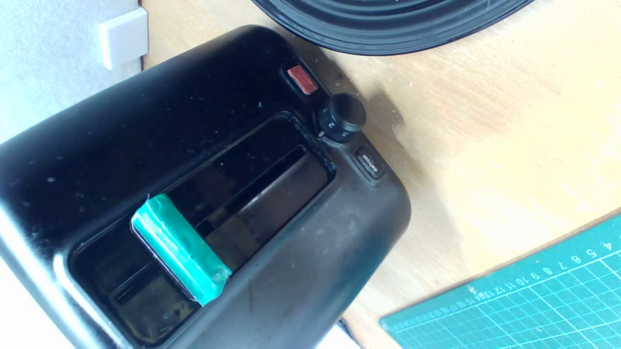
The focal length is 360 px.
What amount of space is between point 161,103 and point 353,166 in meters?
0.145

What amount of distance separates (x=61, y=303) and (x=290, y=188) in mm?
141

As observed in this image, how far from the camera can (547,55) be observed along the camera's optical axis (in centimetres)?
22.0

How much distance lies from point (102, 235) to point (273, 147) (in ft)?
0.391

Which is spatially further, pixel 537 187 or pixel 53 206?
pixel 537 187

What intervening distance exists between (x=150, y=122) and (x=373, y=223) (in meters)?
0.172

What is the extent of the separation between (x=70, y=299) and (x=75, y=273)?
12 mm

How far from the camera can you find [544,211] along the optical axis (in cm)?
27.4

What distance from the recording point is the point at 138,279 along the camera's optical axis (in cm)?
18.3

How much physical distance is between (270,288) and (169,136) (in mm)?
110

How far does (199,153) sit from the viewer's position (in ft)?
0.731

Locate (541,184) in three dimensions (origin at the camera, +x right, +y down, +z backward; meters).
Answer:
(0.175, 0.001, -0.265)

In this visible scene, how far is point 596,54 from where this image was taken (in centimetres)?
20.2

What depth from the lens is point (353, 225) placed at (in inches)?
10.47

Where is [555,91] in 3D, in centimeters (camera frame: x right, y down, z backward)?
(16.0, -5.8, -22.7)

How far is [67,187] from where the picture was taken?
0.183 meters

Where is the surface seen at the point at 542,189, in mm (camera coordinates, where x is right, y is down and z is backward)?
(177, 5, -266)

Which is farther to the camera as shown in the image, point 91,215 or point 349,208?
point 349,208

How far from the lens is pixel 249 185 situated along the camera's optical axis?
232mm

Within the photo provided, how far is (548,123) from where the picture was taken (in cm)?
24.0

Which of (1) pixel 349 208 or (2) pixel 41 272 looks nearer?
(2) pixel 41 272
